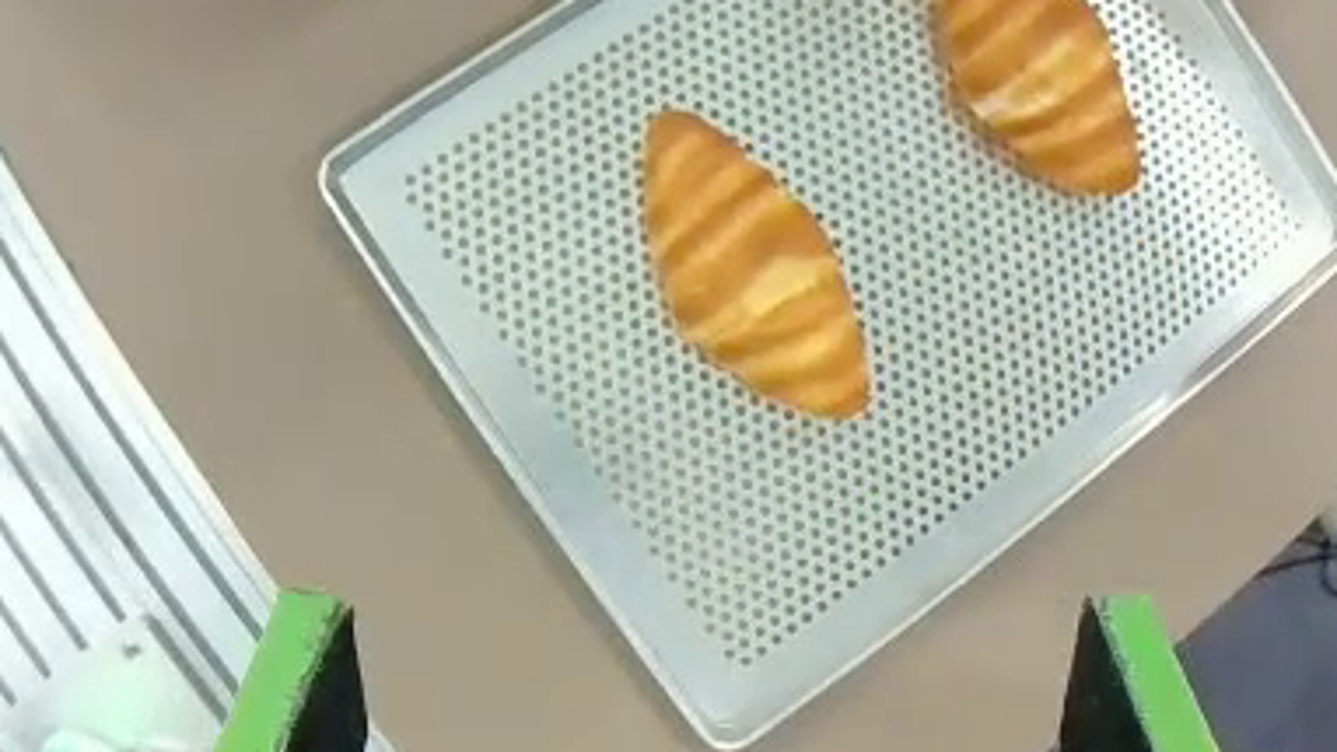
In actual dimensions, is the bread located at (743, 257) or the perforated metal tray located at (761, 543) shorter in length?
the bread
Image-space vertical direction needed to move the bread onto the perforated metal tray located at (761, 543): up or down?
down
